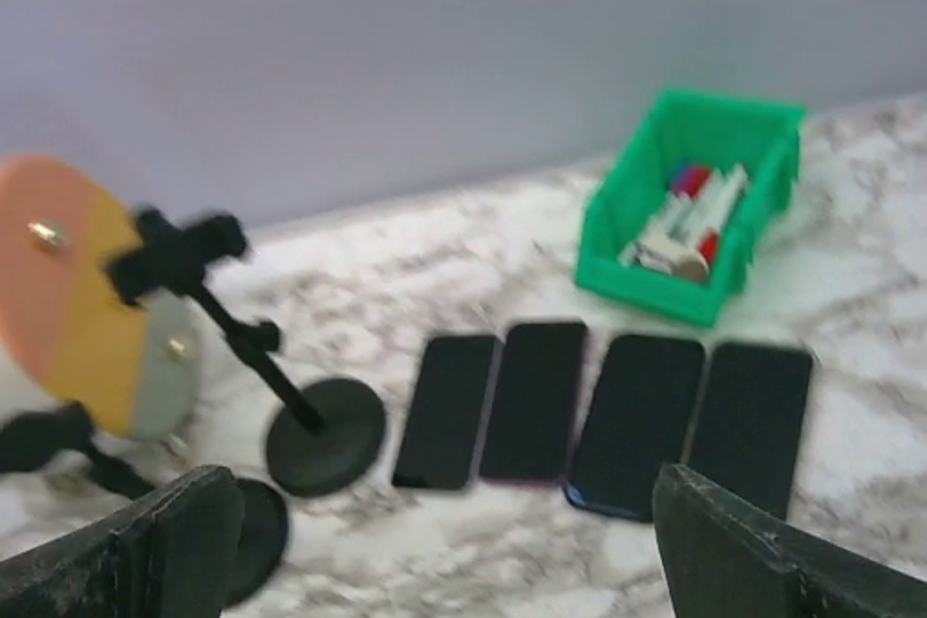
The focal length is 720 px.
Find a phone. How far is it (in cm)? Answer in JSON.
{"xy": [649, 381], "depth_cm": 53.7}
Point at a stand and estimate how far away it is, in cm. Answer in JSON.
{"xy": [324, 439], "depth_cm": 59.0}
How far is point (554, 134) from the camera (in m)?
0.67
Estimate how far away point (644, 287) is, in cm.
54.5
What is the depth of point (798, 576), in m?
0.09
